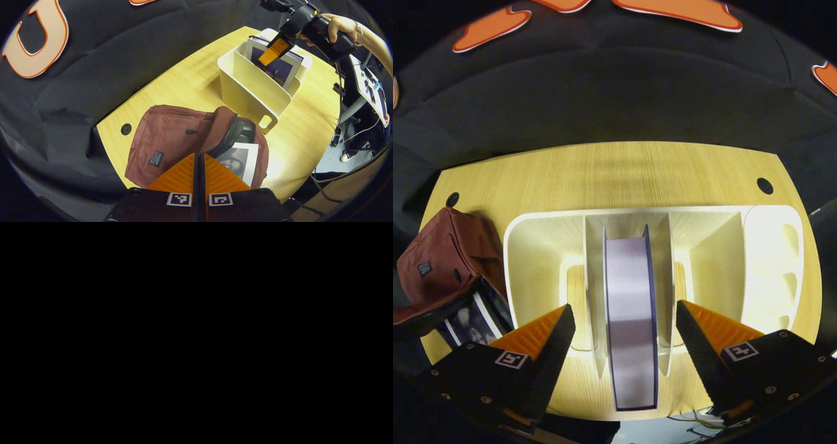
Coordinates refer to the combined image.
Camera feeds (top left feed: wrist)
1. Work out how far the schoolbag at pixel (183, 146) is from the camera's viewpoint.
a. 37.7 cm b. 17.4 cm c. 81.6 cm
a
2. Work out how far the surface at (118, 71) is from the camera's viewpoint.
a. 40.8 cm b. 61.5 cm
a
3. Work out how far the surface at (180, 117) is from the camera's viewpoint.
a. 20.5 cm b. 80.2 cm c. 40.6 cm
c
4. Work out how far the surface at (139, 175) is from the camera's viewpoint.
a. 76.8 cm b. 49.9 cm c. 32.5 cm d. 118.0 cm
c
5. Work out how far the surface at (84, 87) is from the camera's viewpoint.
a. 33.8 cm b. 17.3 cm
a
6. Work out how far the surface at (179, 157) is from the camera's viewpoint.
a. 112.2 cm b. 63.9 cm c. 36.4 cm
c
7. Along the viewing direction, how far away is the surface at (172, 176)?
a. 20.4 cm b. 9.9 cm c. 4.8 cm
b
